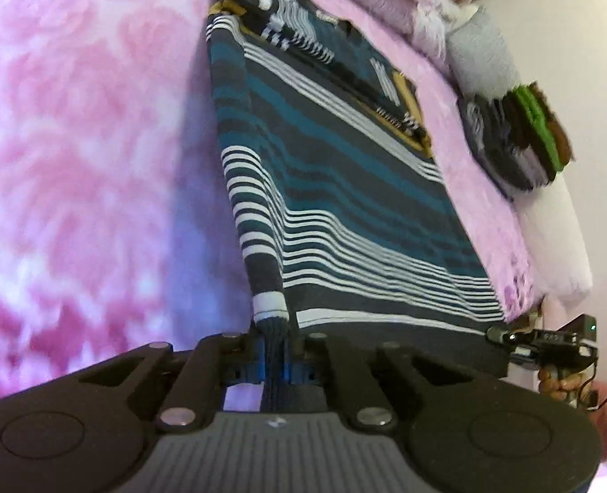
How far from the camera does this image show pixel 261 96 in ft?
0.966

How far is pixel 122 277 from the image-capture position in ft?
0.563

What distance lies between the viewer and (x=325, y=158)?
33.1cm

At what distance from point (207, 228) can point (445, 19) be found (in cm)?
139.0

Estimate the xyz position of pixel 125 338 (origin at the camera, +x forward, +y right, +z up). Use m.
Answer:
(0.162, -0.098, -0.052)

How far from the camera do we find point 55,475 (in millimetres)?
34

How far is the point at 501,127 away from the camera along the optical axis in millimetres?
856

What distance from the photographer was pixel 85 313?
0.150 metres

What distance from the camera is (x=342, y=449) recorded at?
0.172 ft

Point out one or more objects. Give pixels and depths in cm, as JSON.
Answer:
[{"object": "pink bed", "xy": [62, 135], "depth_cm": 16.5}, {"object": "striped shirt", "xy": [331, 189], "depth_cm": 31.9}]

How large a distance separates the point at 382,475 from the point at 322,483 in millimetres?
10

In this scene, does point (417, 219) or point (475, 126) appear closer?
point (417, 219)

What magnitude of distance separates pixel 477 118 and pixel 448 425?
3.738 ft

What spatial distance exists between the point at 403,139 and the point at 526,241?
0.921m

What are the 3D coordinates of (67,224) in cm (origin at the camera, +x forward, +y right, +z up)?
(15.5, -13.4, 1.2)

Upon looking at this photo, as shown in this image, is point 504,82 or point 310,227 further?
point 504,82

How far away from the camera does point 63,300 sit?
0.142m

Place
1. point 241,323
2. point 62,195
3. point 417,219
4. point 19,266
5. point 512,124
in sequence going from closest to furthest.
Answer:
1. point 19,266
2. point 62,195
3. point 241,323
4. point 417,219
5. point 512,124
